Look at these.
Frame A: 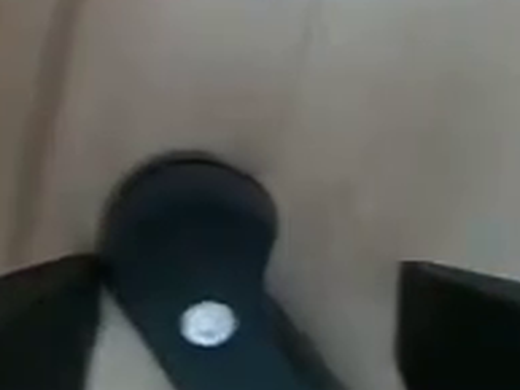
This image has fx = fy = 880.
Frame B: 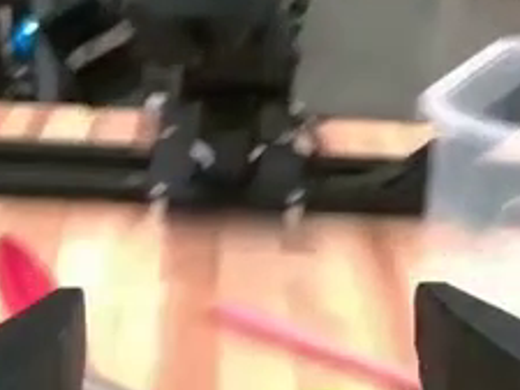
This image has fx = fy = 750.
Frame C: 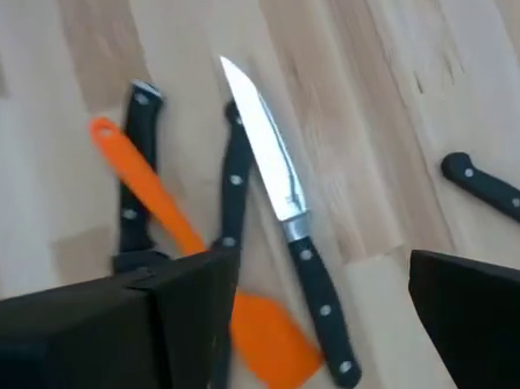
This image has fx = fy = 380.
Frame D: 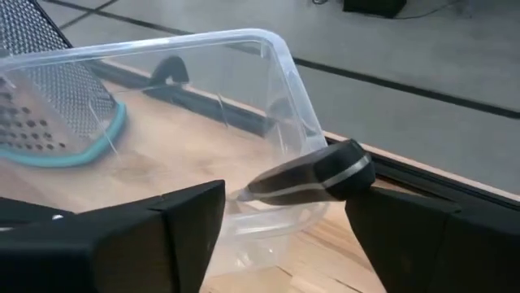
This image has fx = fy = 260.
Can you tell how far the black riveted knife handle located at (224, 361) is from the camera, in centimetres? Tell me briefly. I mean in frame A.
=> 9.1 cm, roughly.
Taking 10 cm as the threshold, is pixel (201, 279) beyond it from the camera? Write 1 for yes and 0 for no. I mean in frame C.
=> 0
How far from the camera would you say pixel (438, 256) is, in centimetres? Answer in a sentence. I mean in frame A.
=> I'd estimate 9.7 cm.
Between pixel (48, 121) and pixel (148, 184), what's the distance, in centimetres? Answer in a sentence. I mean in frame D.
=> It comes to 12.0 cm.
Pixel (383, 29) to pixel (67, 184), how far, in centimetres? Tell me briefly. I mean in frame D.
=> 253.5 cm or so.
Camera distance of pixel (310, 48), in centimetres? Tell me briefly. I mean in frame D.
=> About 212.7 cm.
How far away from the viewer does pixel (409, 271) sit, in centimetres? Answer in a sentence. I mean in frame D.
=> Its depth is about 7.1 cm.
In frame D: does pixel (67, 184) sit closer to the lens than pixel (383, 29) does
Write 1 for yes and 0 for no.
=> 1
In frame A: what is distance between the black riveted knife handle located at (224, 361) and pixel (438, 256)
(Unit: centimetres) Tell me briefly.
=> 2.6 cm
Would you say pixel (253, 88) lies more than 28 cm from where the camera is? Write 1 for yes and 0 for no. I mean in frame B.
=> 1
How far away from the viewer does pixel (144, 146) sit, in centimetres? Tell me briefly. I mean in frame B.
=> Roughly 67.1 cm from the viewpoint.
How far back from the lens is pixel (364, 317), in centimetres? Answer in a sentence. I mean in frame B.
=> It's about 50.7 cm away.
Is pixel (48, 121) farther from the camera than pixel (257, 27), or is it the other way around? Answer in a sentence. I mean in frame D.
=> I think pixel (257, 27).
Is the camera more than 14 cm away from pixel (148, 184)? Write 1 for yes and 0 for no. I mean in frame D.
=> 1
